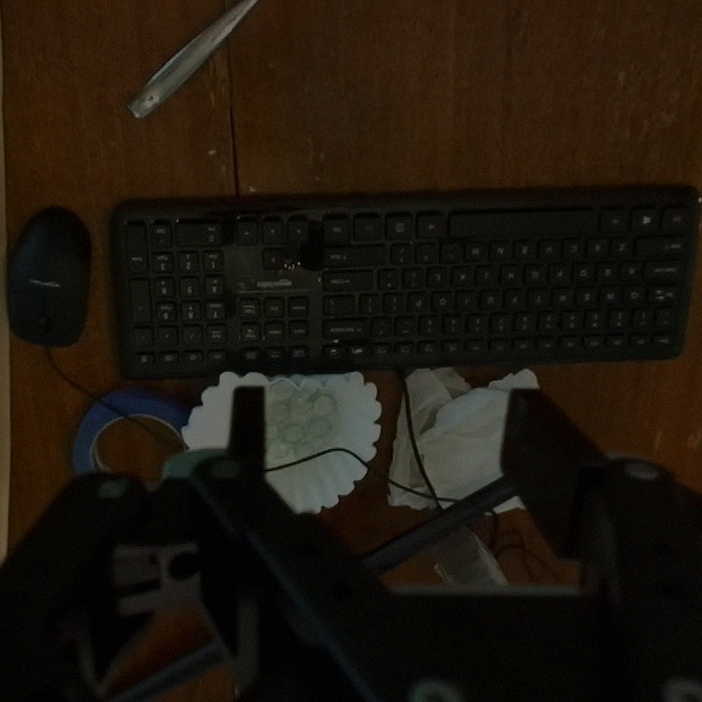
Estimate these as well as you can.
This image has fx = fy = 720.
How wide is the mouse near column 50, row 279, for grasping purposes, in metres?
0.061

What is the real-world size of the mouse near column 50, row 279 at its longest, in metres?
0.106

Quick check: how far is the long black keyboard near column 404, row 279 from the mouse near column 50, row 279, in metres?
0.268

